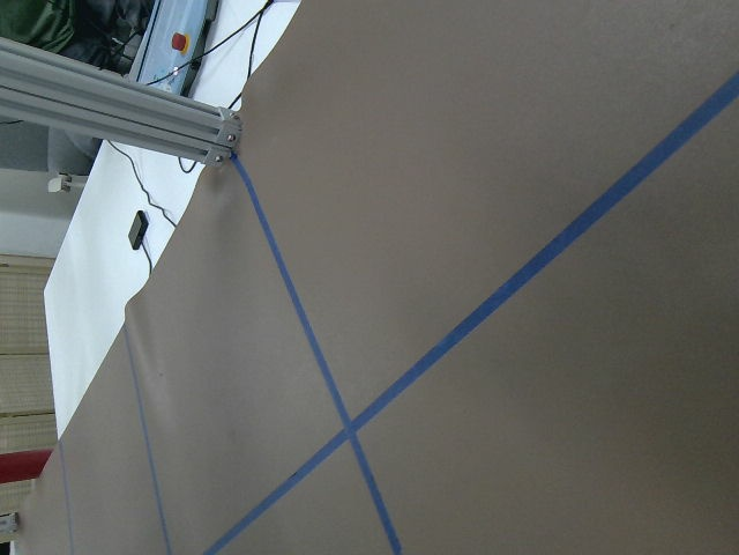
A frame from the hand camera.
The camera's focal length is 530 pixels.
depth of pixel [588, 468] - 0.31 m
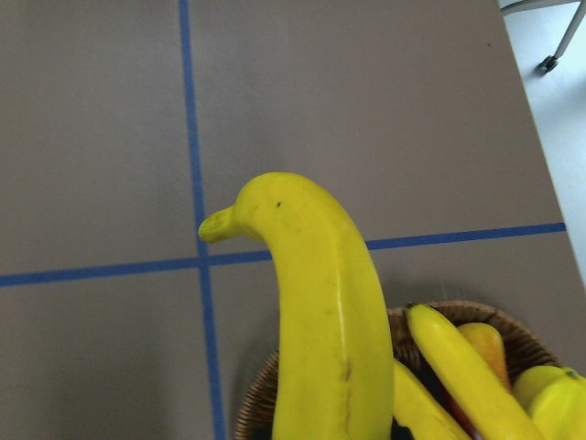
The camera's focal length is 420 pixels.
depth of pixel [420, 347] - 0.33 m
